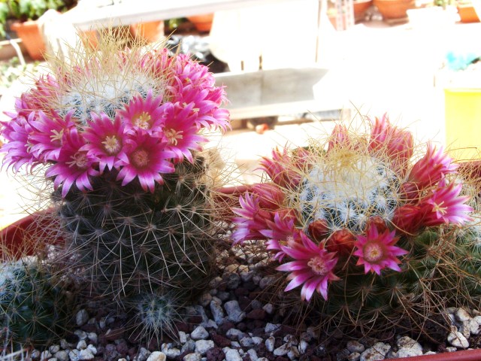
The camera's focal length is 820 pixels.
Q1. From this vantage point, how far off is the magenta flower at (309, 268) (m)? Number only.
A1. 0.278

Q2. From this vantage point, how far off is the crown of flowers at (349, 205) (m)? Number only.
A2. 0.287

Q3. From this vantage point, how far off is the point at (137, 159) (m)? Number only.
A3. 0.285

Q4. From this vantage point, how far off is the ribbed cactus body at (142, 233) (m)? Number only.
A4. 0.301

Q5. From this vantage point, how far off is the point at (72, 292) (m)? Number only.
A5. 0.344

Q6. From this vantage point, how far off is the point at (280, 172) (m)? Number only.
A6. 0.309

